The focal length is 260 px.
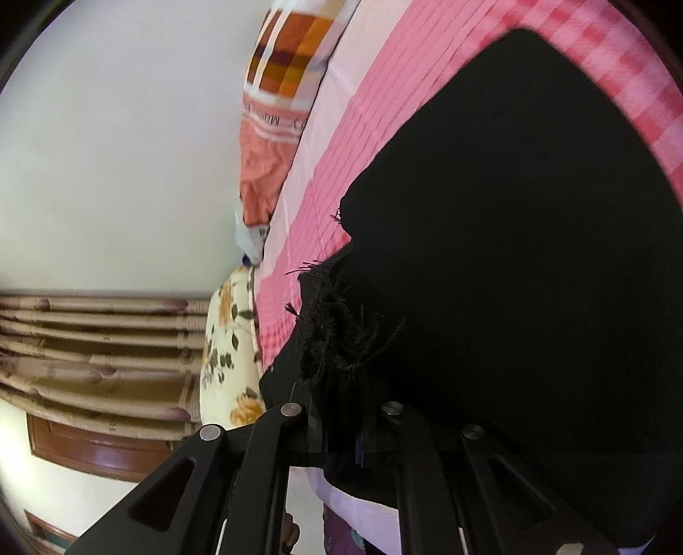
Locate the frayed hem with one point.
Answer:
(337,342)

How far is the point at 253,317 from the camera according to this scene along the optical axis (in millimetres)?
788

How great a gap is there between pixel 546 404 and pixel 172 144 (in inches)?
31.43

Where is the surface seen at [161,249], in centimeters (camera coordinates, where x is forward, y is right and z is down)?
(85.4, -70.6, -15.3)

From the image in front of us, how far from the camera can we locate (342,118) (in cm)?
27.9

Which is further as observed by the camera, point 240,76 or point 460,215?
point 240,76

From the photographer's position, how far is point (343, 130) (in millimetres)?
273

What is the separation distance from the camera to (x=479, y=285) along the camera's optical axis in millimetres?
82

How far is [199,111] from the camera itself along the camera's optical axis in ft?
1.497

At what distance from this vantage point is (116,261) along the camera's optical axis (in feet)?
2.672

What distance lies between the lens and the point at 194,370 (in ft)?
3.389

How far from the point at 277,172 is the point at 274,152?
57 mm

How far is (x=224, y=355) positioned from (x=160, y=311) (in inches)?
23.14

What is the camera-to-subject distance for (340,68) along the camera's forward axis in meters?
0.286

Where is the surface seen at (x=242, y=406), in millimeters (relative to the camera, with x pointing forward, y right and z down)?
(714, -305, 365)

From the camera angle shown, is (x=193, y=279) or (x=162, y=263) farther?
(x=193, y=279)

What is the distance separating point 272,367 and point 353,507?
0.897 feet

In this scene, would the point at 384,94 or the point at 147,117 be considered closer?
the point at 384,94
